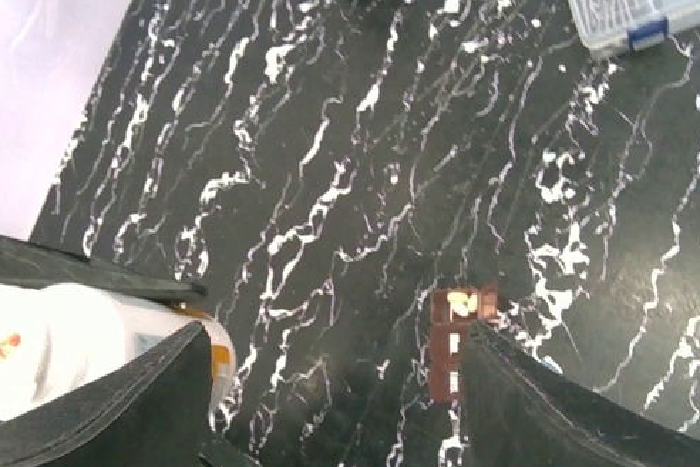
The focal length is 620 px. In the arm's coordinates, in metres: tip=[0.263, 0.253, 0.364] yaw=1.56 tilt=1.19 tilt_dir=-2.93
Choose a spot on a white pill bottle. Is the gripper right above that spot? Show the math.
White pill bottle: at (32, 342)
Where the gripper would land: (566, 389)
Offset right in the image ≈ -0.084 m
Offset up in the image ≈ 0.002 m
Image right, in the arm's axes = (cos(yaw), sin(yaw)) = (cos(1.56), sin(1.56)) = (0.011, 1.000)
Image up, in the arm's axes = (-sin(yaw), cos(yaw)) = (-1.000, 0.011)
Move = offset right · image right + offset up · image up = -0.084 · (0.011, 1.000) + 0.002 · (-1.000, 0.011) = (-0.003, -0.084) m
New position = tip + move = (0.263, 0.253) + (-0.003, -0.084) = (0.260, 0.169) m
Length of the move = √((-0.003)² + (-0.084)²) = 0.084 m
Lined up (within 0.02 m)? 0.084 ≥ 0.02, so no
